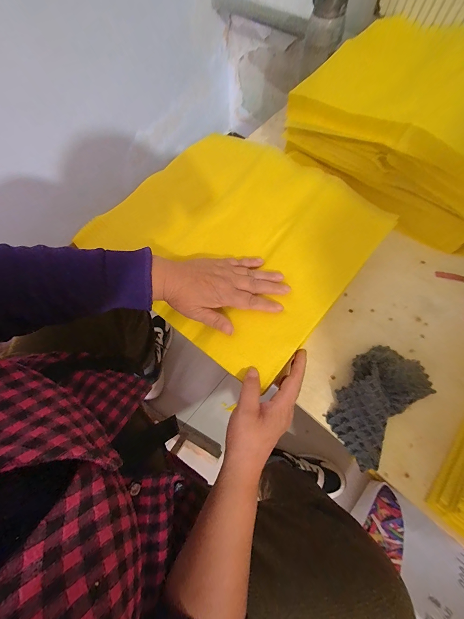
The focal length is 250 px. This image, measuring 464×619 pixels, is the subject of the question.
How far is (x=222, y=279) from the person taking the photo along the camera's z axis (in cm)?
32.1

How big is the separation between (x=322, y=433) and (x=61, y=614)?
680mm

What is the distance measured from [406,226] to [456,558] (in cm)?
64.7

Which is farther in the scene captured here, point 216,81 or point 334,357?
point 216,81

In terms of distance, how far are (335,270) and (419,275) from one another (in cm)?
17.9

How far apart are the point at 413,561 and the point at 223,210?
755 millimetres

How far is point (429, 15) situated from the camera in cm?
44.8

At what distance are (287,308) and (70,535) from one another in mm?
279

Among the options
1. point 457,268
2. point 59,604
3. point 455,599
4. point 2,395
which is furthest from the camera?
point 455,599

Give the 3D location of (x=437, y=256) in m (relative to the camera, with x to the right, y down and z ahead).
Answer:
(0.342, -0.088, 0.427)

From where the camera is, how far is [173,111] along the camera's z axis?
0.809 metres

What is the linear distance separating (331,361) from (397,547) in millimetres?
473

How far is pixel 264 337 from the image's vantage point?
1.032 ft

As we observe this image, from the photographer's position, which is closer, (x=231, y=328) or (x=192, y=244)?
(x=231, y=328)

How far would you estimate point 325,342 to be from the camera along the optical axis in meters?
0.381

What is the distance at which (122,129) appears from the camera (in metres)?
0.701

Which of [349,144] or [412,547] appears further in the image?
[412,547]

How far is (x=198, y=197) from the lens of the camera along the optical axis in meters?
0.398

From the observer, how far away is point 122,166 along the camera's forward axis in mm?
748

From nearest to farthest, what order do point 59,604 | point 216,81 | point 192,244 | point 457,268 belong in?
point 59,604 < point 192,244 < point 457,268 < point 216,81

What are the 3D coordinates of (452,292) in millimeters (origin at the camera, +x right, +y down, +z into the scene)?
(344, -27, 402)

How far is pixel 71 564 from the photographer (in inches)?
6.10

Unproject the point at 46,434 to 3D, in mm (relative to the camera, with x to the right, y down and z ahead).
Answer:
(-131, 89, 179)
